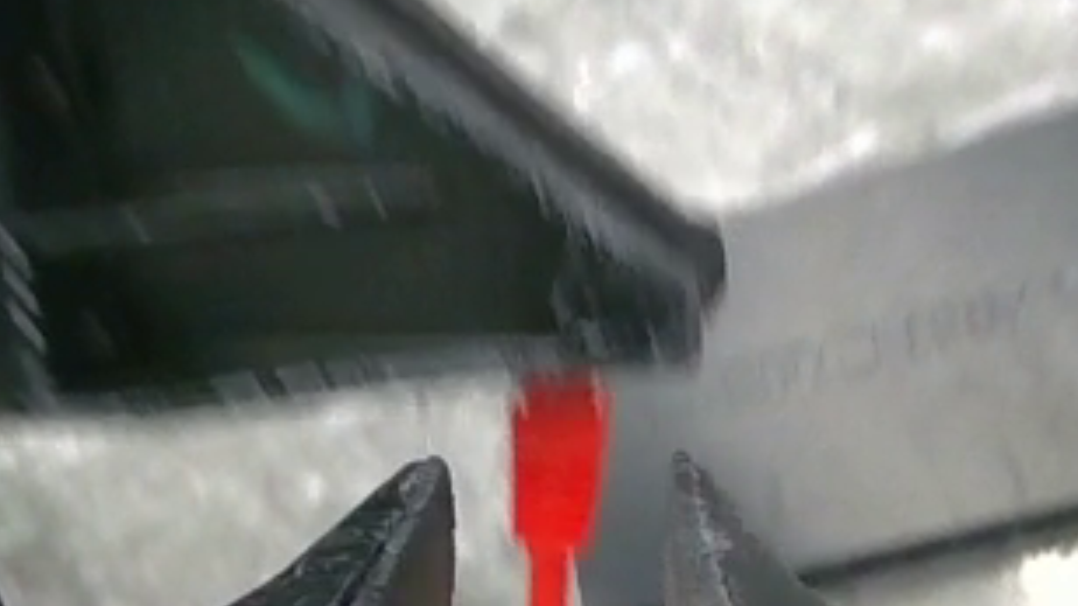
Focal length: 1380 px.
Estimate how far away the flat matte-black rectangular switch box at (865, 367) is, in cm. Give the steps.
Real size ≈ 9.9 cm
Opposite edges: (814, 191), (920, 554)
Size in the image = sqrt((920 - 814)^2 + (554 - 191)^2) = 378 px
Distance from the camera = focal length * real size / size in the image = 1380 * 9.9 / 378 = 36.1 cm
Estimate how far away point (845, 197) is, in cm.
36.0
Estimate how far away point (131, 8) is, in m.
0.156
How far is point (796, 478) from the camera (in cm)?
33.9
